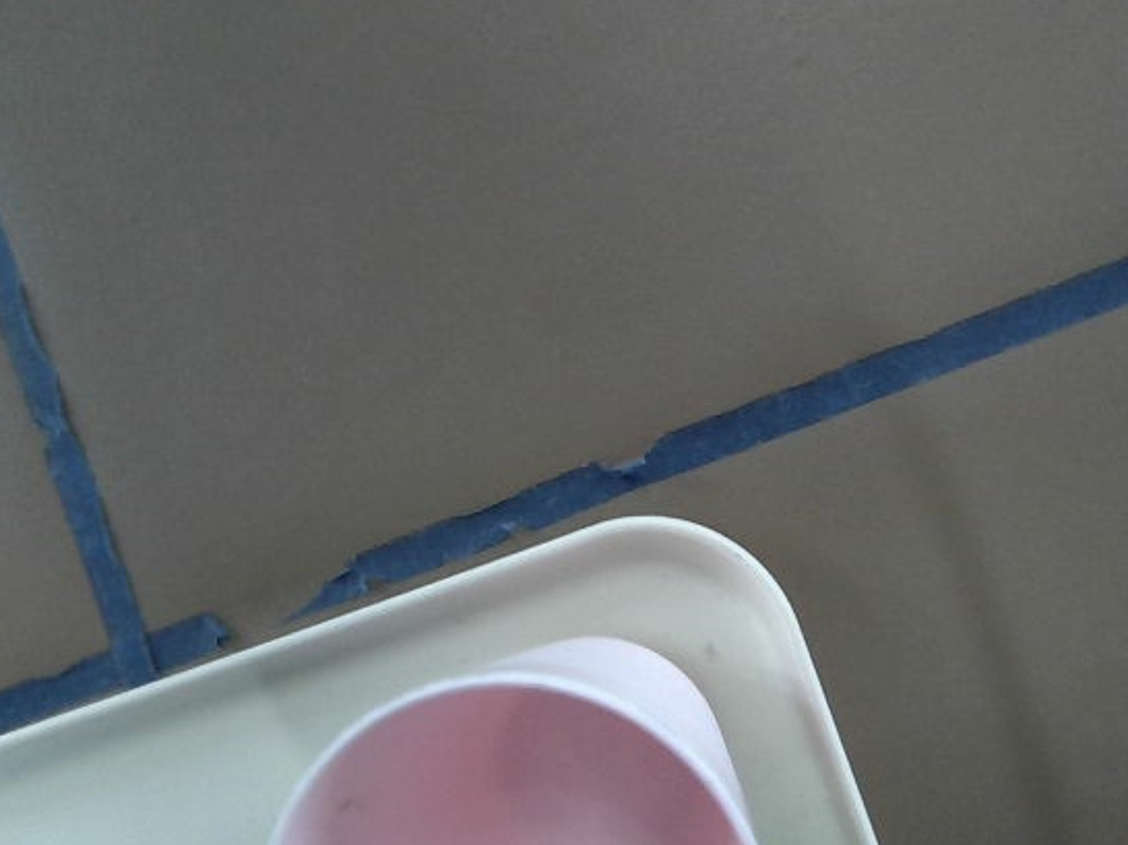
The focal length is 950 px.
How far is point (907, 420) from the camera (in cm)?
21.9
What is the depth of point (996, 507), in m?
0.216
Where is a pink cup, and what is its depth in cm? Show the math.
Location: (519, 794)
Opposite edges: (300, 784), (738, 784)
Size in pixels = 738 - 300 = 438 px
Actual size ≈ 9.1 cm
Depth = focal length · actual size / size in pixels = 950 · 9.1 / 438 = 19.7 cm
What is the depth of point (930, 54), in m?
0.220
